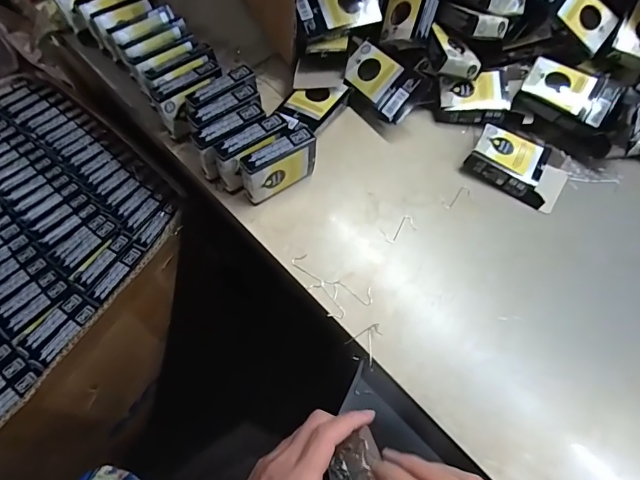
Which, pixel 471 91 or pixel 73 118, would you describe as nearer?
pixel 471 91

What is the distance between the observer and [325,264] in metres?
0.40

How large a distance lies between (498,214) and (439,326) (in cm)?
13.7

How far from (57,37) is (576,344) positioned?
63.9 centimetres

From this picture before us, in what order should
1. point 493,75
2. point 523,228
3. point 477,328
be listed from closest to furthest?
point 477,328
point 523,228
point 493,75

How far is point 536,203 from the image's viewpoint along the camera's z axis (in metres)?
0.44

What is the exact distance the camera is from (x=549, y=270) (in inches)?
16.34

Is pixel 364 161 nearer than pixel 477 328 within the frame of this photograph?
No

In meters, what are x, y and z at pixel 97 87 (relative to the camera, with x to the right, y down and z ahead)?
(-0.269, -0.184, 0.509)

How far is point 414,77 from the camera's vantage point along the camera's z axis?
0.45 metres

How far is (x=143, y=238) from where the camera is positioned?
0.46 metres

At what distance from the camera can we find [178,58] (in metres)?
0.43

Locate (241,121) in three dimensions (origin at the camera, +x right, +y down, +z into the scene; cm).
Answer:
(-7.3, -11.0, 39.5)

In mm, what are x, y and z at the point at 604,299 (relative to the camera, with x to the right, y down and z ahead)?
(266, 56, 409)

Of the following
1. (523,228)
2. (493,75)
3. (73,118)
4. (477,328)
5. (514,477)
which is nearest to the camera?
(514,477)

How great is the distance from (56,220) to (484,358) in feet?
1.50

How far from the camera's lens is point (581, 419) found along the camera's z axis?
14.12 inches

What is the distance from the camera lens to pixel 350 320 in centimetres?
37.8

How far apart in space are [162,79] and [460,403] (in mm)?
397

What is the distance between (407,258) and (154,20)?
0.36 metres

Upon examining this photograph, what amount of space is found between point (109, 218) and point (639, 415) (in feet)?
1.75

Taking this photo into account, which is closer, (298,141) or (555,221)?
(298,141)

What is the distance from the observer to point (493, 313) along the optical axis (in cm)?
39.1
